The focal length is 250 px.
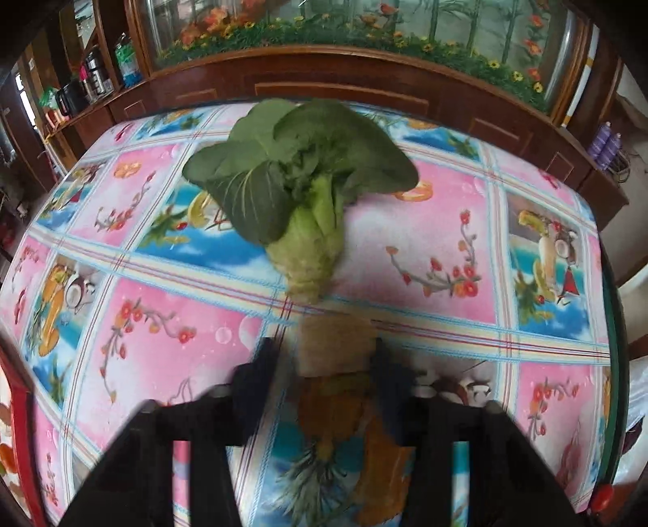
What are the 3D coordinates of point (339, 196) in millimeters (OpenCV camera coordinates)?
(10, -44, 127)

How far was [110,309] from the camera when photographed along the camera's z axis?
129 millimetres

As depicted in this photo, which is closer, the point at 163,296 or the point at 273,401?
the point at 273,401

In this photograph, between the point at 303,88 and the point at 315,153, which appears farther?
the point at 303,88

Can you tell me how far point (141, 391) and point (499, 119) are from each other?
1135mm

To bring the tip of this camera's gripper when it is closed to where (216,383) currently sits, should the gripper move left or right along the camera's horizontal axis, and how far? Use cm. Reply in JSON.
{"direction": "left", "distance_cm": 5.4}

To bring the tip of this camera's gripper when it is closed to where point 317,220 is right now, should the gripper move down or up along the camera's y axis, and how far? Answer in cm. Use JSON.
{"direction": "up", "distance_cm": 6.2}

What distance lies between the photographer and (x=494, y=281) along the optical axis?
143 mm

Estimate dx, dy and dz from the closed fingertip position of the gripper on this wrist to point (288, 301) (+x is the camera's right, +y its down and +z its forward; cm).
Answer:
(-1.7, -2.3, 0.5)

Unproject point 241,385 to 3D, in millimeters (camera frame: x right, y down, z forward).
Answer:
(-30, 40, 85)

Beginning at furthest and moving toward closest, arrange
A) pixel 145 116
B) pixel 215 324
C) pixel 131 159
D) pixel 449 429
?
pixel 145 116, pixel 131 159, pixel 215 324, pixel 449 429

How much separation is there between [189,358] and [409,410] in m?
0.112

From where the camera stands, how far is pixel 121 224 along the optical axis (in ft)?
0.541

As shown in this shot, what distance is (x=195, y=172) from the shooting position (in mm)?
132

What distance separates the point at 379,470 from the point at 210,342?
0.365ft

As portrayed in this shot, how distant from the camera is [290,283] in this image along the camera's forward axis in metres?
0.119

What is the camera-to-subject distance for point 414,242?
0.509ft

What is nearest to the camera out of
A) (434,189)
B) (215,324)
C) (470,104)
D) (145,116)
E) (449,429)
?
(449,429)

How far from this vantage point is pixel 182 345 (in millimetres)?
122

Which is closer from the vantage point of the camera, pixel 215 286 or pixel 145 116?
pixel 215 286

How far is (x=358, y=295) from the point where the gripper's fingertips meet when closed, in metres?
0.035

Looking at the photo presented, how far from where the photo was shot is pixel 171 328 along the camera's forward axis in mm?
126

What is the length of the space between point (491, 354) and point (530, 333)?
0.044 meters

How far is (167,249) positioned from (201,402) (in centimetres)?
12.2

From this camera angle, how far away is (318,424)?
10.6cm

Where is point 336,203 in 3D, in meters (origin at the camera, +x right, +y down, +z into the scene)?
(0.008, -0.039, 0.126)

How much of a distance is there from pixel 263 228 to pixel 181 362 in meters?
0.086
